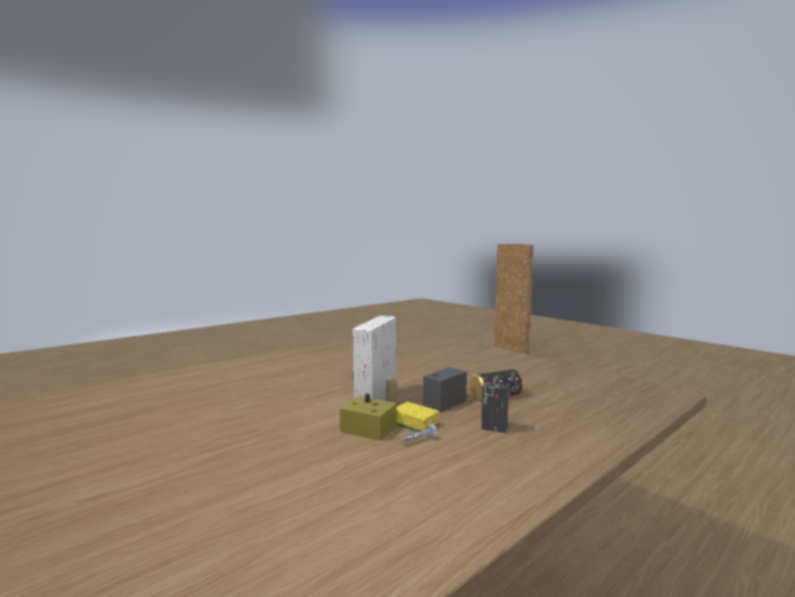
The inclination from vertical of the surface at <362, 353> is 0°.
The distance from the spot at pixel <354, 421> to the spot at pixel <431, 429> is 16.0 centimetres.
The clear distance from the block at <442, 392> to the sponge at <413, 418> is 6.1 centimetres.
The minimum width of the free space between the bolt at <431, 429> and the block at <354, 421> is 4.4 centimetres.
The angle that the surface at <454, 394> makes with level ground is 90°.
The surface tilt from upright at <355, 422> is 0°.
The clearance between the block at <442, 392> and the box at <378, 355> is 8.8 centimetres.
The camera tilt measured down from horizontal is 8°.
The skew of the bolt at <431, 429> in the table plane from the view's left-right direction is 29°.
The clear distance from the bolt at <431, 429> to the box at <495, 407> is 10.9 centimetres.
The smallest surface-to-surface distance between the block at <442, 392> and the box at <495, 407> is 10.9 centimetres.
